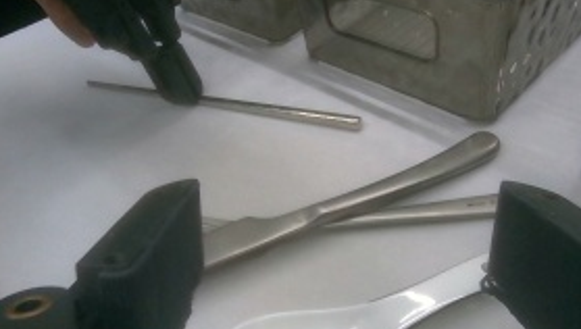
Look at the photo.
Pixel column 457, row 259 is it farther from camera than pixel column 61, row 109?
Nope.

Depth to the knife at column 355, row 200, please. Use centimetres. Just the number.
22.2

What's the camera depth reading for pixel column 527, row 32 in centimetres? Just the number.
23.2

